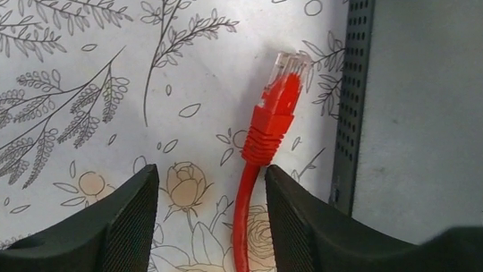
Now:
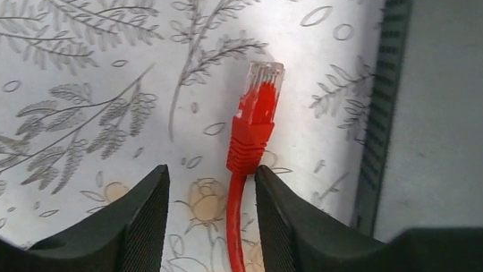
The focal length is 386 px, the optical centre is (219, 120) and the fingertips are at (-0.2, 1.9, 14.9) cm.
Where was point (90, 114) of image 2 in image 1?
[61, 102]
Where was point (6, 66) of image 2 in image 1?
out of view
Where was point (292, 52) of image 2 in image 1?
[264, 29]
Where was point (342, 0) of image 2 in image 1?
out of view
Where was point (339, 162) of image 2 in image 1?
[315, 138]
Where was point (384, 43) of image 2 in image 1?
[353, 15]
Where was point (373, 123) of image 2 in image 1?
[347, 95]
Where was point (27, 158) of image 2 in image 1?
out of view
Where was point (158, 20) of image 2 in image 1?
[127, 1]
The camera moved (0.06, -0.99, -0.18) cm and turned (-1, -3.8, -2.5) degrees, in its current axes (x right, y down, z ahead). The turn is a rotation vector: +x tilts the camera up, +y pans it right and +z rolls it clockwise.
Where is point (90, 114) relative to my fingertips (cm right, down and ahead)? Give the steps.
Same point in image 1: (61, 102)
Lens distortion: small
With the camera's turn undone = (61, 102) rotated by (1, 3.8, 2.5) degrees = (91, 90)
Disparity in y = 90 - 114 = -24 px
Pixels from centre = 90 - 120 = -30 px
Depth = (focal length * move down - pixels from centre * move ahead) / disparity = (386 * (-0.99) - (-30) * (-0.18)) / (-24) = (-382.14 - 5.4) / (-24) = -387.54 / (-24) = 16.1 cm
Right of the camera = (x - centre x) * depth / focal length = (90 - 219) * 16.1 / 386 = -5.4 cm
Down from the camera = (y - centre y) * depth / focal length = (114 - 120) * 16.1 / 386 = -0.3 cm
Offset = (right, down, depth) - fingertips = (-5.4, -0.3, 16.1) - (-0.2, 1.9, 14.9) = (-5.2, -2.2, 1.2) cm
Between the fingers? no
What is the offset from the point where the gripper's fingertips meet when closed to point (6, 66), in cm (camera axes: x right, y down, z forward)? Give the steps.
Same point in image 1: out of view, so can't triangulate
Estimated depth ~ 15.4 cm
Right of the camera = (x - centre x) * depth / focal length = (6 - 219) * 15.4 / 386 = -8.5 cm
Down from the camera = (y - centre y) * depth / focal length = (66 - 120) * 15.4 / 386 = -2.2 cm
Offset = (right, down, depth) - fingertips = (-8.5, -2.2, 15.4) - (-0.2, 1.9, 14.9) = (-8.3, -4.1, 0.5) cm
Between the fingers? no
